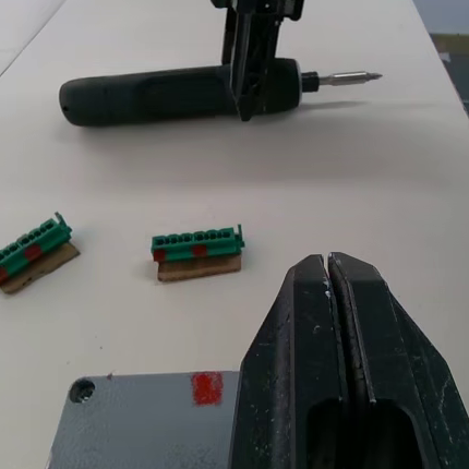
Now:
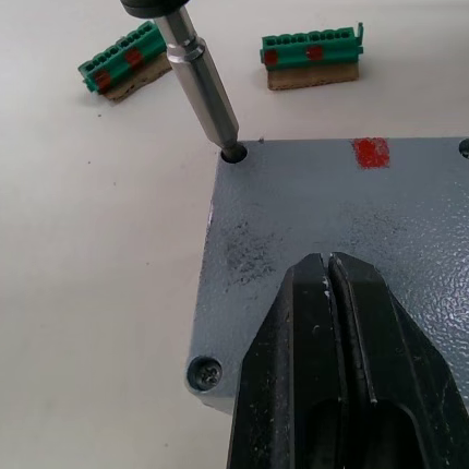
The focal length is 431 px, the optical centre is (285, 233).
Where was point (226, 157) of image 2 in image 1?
[73, 396]
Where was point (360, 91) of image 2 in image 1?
[242, 281]
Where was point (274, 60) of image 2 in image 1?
[162, 257]
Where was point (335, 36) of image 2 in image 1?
[217, 236]
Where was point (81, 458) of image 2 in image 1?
out of view
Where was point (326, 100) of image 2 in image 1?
[210, 292]
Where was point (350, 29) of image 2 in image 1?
[231, 229]
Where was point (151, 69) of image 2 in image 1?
[50, 261]
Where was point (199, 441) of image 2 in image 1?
out of view
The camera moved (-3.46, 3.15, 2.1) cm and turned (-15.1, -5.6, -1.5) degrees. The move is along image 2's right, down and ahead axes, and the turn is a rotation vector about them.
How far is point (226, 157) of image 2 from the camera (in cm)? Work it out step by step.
Match in image 1: (73, 396)
Lens distortion: small
With the camera's turn undone = (73, 396) rotated by (15.1, 5.6, 1.5) degrees = (131, 267)
Parallax in y = 267 - 157 = 110 px
Pixels from centre = 267 - 233 = 34 px
Depth = (focal length * move down - pixels from centre * move ahead) / parallax = (431 * 3.15 - 34 * 2.1) / 110 = (1357.65 - 71.4) / 110 = 1286.25 / 110 = 11.7 cm
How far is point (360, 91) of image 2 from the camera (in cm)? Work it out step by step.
Match in image 1: (242, 281)
Lens distortion: small
With the camera's turn undone = (242, 281) rotated by (15.1, 5.6, 1.5) degrees = (285, 166)
Parallax in x = 285 - 360 = -75 px
Pixels from centre = 285 - 285 = 0 px
Depth = (focal length * move right - pixels from centre * move ahead) / parallax = (431 * (-3.46) - 0 * 2.1) / (-75) = (-1491.26 - 0) / (-75) = -1491.26 / (-75) = 19.9 cm
